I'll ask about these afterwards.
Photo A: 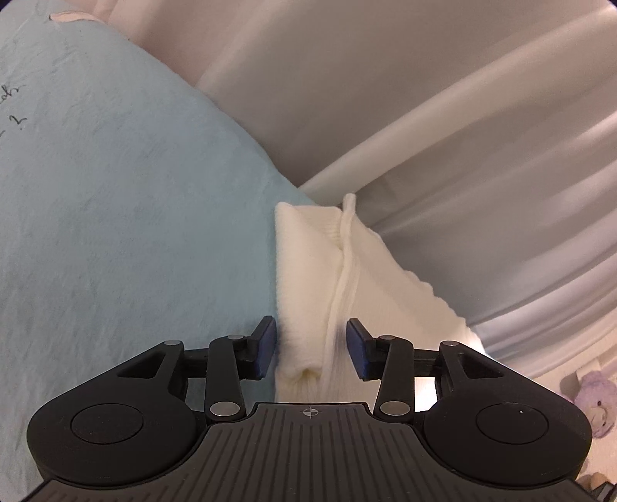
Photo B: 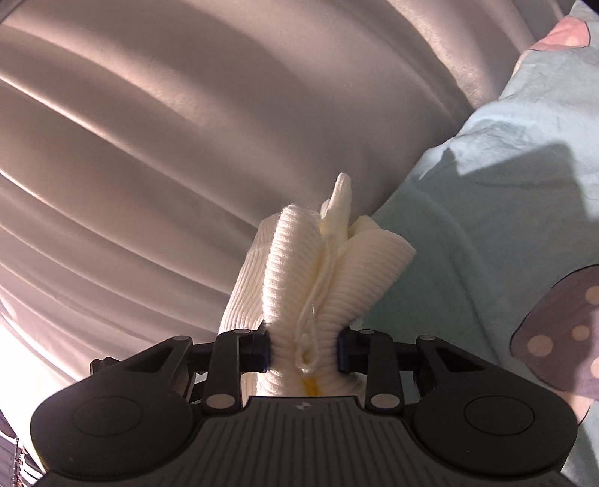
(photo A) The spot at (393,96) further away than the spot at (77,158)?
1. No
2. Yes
2
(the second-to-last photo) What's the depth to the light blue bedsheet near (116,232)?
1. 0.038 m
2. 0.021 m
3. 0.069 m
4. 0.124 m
4
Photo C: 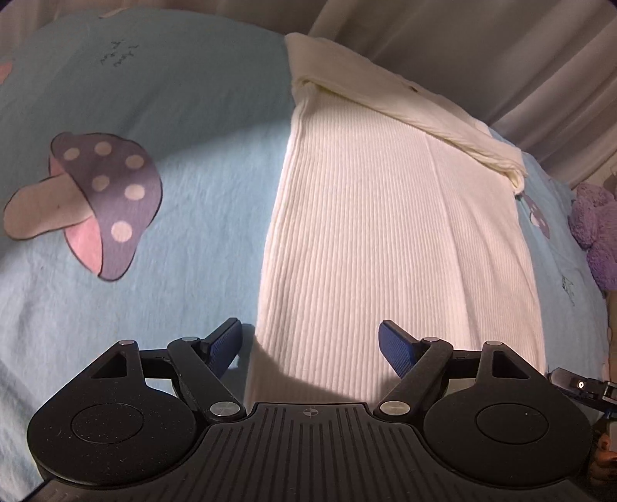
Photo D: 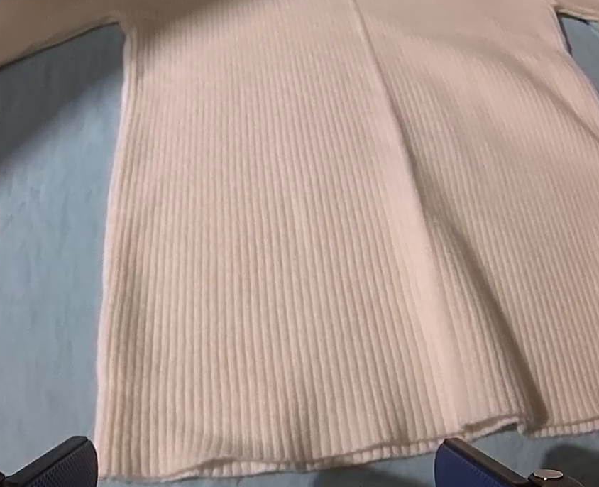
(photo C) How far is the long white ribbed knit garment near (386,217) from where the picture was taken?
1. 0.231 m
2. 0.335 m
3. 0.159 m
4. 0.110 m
1
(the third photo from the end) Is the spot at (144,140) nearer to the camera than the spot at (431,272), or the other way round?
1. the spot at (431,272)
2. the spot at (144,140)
1
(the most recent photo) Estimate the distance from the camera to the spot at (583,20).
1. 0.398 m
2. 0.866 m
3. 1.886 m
1
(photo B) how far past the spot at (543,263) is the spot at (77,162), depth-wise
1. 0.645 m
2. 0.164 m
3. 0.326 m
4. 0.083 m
2
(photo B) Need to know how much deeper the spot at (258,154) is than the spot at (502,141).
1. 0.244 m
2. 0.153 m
2
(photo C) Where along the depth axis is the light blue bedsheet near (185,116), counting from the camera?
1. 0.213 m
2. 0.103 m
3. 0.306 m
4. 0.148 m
1
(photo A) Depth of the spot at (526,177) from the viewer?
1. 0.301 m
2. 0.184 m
1
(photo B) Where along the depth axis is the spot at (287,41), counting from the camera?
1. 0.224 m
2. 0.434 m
1
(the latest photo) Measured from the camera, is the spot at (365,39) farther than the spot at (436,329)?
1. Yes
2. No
1
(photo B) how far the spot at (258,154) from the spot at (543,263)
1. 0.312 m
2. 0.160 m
1
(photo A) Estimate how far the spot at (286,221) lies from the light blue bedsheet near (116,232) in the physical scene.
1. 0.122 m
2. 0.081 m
1
